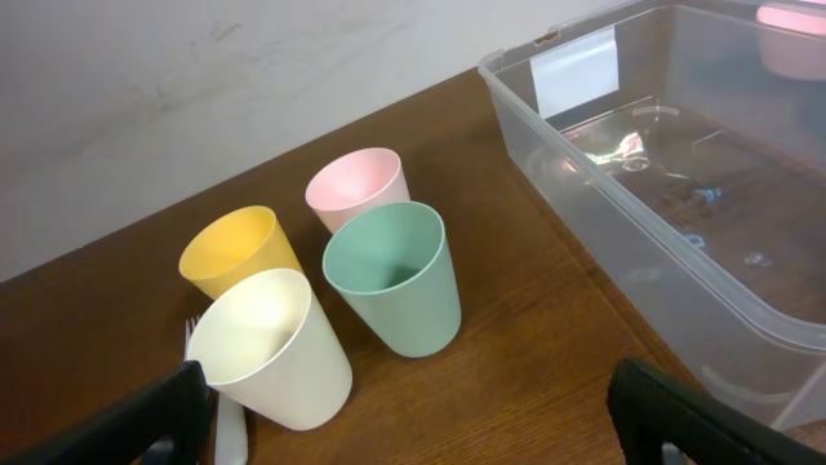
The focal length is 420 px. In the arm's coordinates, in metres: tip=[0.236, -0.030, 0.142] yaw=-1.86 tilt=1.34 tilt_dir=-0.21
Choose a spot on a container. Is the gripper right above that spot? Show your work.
Container: at (664, 129)
Spot straight below the gripper: below the image
Error right in the image ~ 0.184 m
Error up in the image ~ 0.296 m
Image right, in the arm's axes = (cos(yaw), sin(yaw)) = (cos(-1.86), sin(-1.86)) = (-0.285, -0.958)
Image up, in the arm's axes = (-sin(yaw), cos(yaw)) = (0.958, -0.285)
Move = error right * image right + error up * image up = 0.184 * (-0.285, -0.958) + 0.296 * (0.958, -0.285) = (0.231, -0.261) m
Goal = tip + move = (0.236, -0.030) + (0.231, -0.261) = (0.467, -0.291) m
Distance to move = sqrt(0.231**2 + (-0.261)**2) = 0.349 m
Lined up (within 0.02 m)? 0.349 >= 0.02, so no
